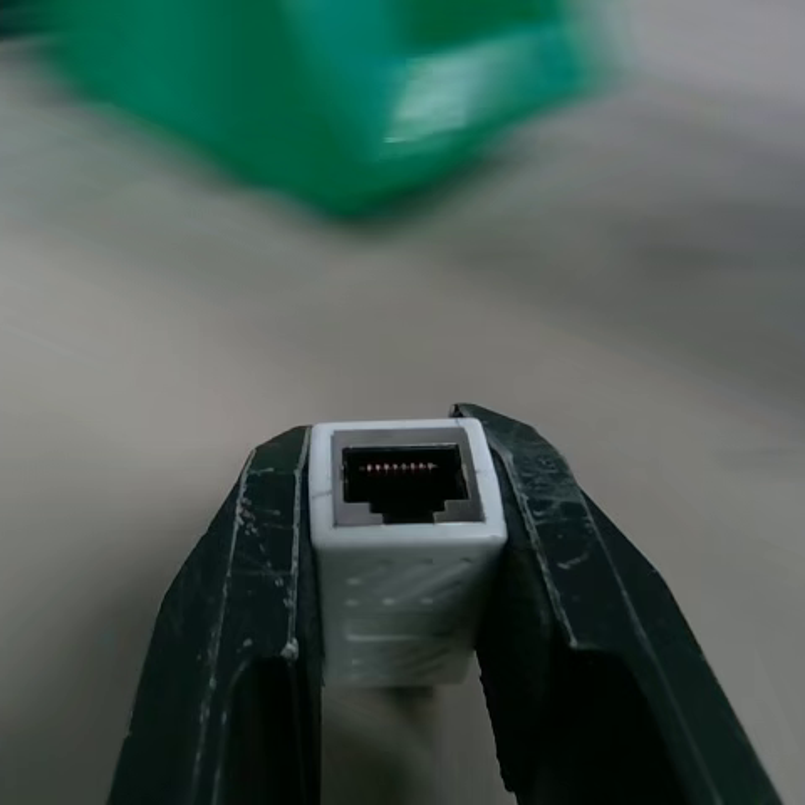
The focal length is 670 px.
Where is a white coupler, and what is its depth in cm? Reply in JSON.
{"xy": [405, 544], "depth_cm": 6.7}
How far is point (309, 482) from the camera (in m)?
0.074
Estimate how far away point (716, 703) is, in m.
0.055
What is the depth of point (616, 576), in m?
0.061
